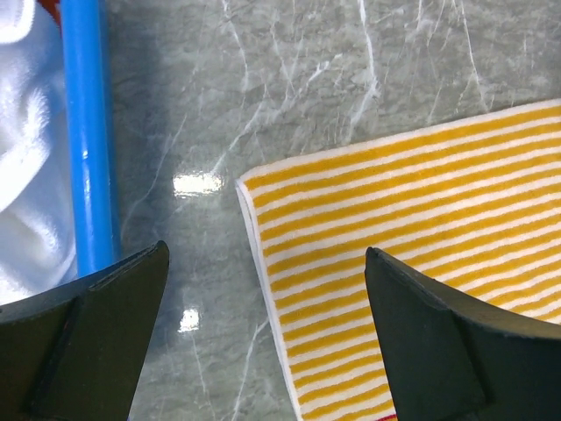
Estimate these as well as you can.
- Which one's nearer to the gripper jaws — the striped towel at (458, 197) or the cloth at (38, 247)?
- The cloth
